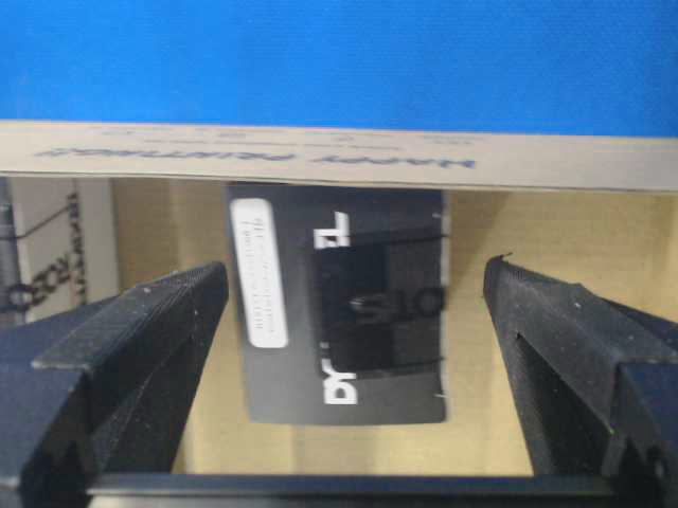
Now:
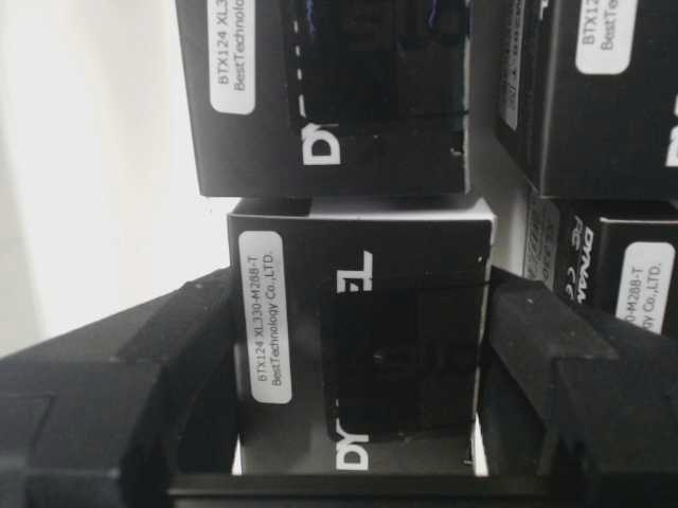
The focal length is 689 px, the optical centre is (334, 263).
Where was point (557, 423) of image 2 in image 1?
on the gripper
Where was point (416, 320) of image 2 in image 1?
moved
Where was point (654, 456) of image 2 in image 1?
on the gripper
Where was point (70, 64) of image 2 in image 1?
out of view
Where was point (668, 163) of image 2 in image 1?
out of view
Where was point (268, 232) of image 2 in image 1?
moved
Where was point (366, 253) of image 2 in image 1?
moved
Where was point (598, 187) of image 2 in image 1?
out of view
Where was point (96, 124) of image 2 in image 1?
out of view
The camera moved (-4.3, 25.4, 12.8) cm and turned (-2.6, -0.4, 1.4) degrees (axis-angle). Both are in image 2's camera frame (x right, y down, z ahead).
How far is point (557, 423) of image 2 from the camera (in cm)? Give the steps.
In image 1: it moves with the camera, so can't triangulate
Depth ≈ 9.1 cm
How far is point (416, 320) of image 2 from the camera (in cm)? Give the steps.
In image 1: it moved, so can't triangulate
Depth ≈ 12.1 cm
